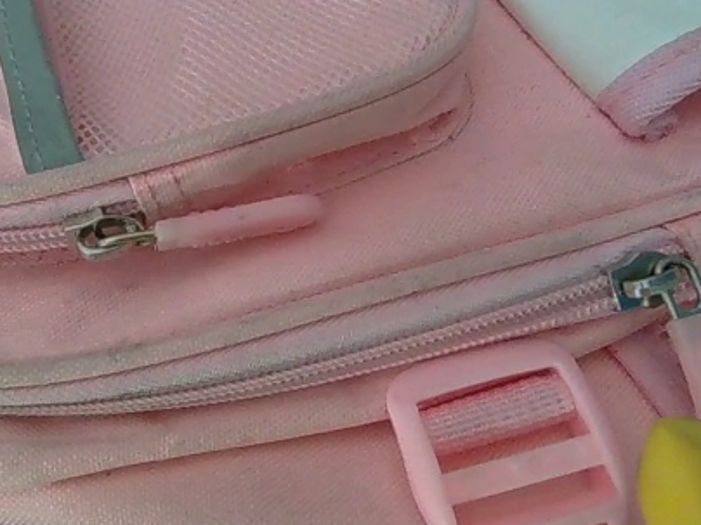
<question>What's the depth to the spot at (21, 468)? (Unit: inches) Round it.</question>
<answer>5 in.</answer>
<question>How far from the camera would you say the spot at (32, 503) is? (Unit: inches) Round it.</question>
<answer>5 in.</answer>
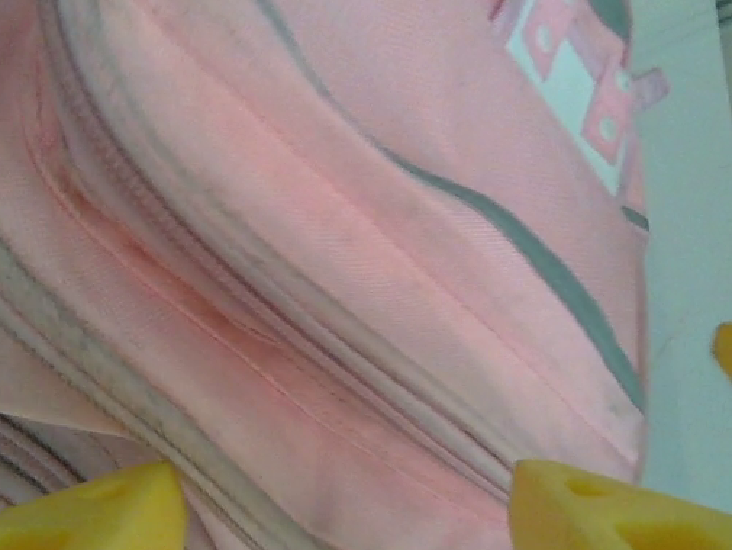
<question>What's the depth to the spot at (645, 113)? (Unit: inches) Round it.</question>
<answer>20 in.</answer>
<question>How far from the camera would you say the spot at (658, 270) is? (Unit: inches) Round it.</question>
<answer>19 in.</answer>
